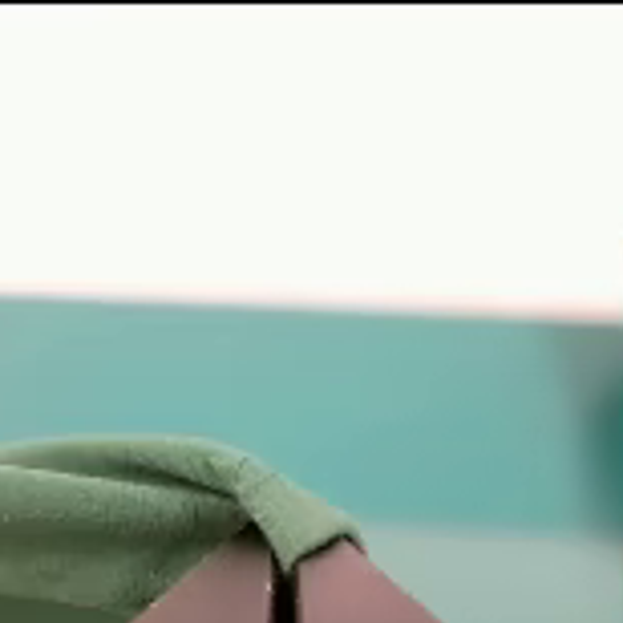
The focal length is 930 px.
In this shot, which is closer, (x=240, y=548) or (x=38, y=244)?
(x=240, y=548)

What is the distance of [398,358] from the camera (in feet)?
3.288

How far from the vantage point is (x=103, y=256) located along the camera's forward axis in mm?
1024

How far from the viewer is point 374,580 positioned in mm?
130

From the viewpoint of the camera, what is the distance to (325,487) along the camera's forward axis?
86.7 centimetres

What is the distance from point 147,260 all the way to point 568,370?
1.536 feet

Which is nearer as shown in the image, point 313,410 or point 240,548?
point 240,548

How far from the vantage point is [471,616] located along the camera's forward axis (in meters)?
0.772

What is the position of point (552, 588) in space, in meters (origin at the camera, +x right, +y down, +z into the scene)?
(0.206, 0.238, 0.797)

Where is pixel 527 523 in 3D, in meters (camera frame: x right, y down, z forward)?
(0.197, 0.194, 0.848)

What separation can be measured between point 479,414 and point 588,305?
225mm

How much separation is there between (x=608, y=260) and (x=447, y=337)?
0.670ft

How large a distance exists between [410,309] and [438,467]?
23.4 cm

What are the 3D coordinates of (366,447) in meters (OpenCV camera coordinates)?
(0.054, 0.133, 0.906)

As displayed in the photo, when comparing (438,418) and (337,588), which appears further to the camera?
(438,418)

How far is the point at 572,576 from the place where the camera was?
80.7 centimetres

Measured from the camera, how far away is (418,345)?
3.344 ft

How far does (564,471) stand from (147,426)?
40.4cm

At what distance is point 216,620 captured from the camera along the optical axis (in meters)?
0.116

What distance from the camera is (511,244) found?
41.63 inches

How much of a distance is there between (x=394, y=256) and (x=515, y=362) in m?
0.176
